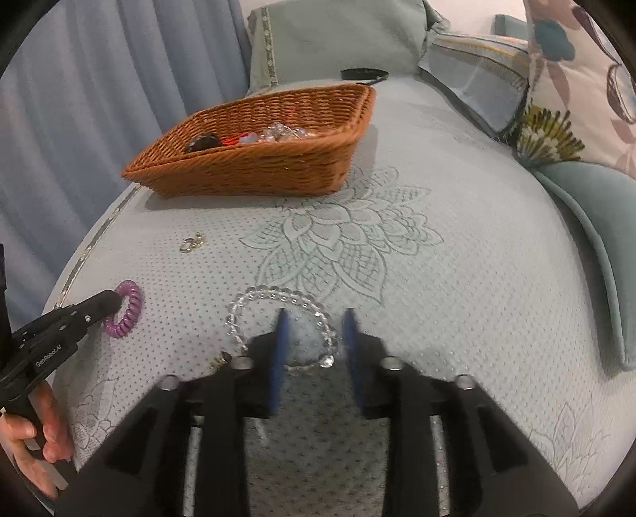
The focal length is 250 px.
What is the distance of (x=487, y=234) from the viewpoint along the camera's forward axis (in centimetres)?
15.8

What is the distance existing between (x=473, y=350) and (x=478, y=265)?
6.2 centimetres

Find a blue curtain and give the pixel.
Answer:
[99,99]

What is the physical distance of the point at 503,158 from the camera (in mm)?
243

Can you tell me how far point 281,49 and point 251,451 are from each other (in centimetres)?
121.5

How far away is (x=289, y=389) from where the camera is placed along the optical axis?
0.363ft

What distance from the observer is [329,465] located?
0.083m

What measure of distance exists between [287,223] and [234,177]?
68 mm

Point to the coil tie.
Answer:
(126, 307)

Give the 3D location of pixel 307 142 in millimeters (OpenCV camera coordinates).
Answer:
(-6, -74, 144)

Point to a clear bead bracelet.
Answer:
(306, 302)

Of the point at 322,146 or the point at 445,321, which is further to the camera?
the point at 322,146

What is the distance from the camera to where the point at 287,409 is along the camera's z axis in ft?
0.340

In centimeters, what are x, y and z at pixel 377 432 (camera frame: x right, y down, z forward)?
(2.8, 8.1, 9.1)

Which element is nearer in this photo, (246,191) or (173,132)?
(246,191)

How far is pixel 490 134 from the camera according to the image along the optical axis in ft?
1.005

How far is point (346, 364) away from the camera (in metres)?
0.116

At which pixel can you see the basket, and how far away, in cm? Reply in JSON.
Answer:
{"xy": [253, 168], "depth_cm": 18.0}

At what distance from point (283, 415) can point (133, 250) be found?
230mm

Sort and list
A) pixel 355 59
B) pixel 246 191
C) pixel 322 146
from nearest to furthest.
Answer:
pixel 322 146 → pixel 246 191 → pixel 355 59

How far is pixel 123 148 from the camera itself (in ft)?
1.527
